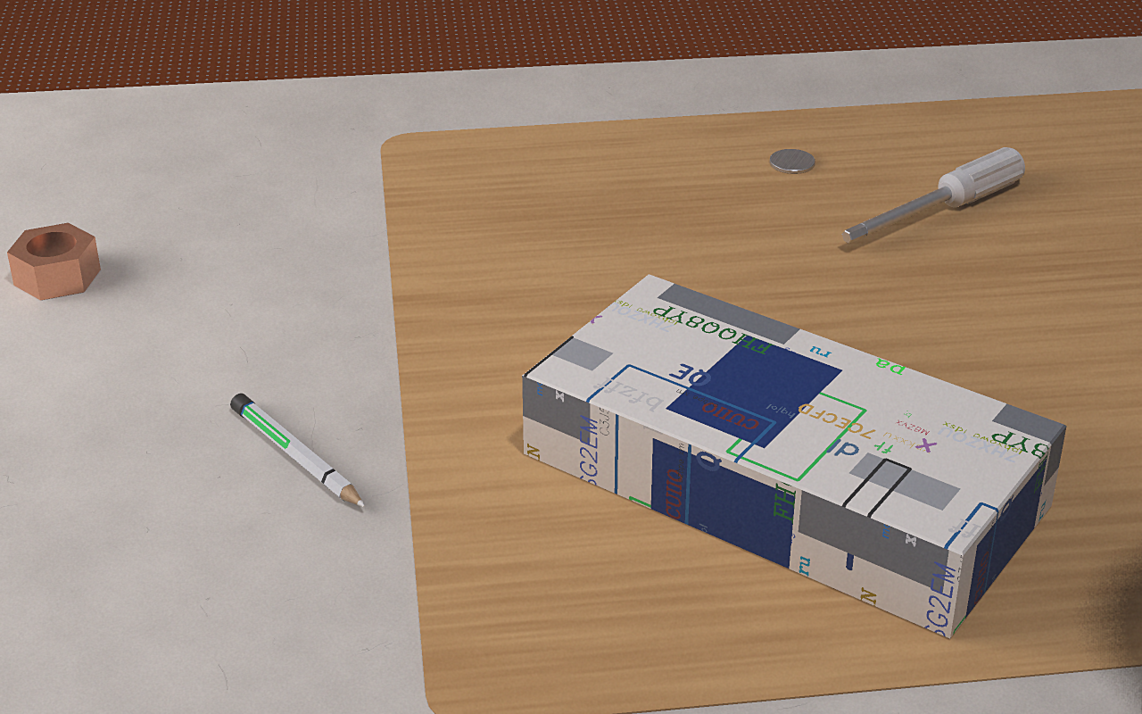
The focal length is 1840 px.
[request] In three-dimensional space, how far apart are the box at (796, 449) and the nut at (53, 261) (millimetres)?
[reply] 336
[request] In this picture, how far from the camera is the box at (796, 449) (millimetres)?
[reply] 630
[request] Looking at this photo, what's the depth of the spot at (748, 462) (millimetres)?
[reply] 624
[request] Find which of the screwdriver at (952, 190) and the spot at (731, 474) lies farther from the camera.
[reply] screwdriver at (952, 190)
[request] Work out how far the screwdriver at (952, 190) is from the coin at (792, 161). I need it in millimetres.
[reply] 81
